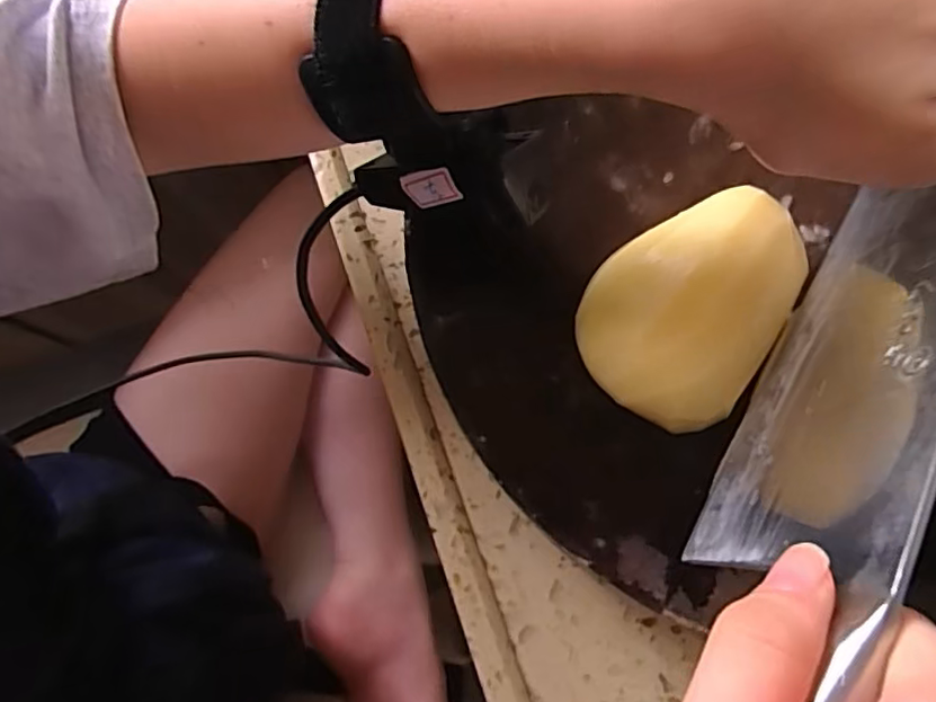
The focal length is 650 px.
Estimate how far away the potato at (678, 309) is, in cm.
24.4
